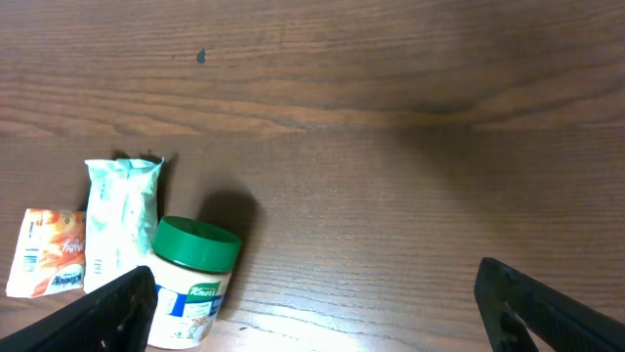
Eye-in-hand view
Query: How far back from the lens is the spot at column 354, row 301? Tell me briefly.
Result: Maybe 26 cm.
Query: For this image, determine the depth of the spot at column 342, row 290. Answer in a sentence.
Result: The camera is 26 cm from the spot at column 342, row 290.
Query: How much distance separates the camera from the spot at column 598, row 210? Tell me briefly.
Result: Looks like 23 cm.
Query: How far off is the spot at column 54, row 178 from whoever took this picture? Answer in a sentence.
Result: Its depth is about 34 cm.
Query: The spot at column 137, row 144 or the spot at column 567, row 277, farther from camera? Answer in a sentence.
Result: The spot at column 137, row 144 sits farther back.
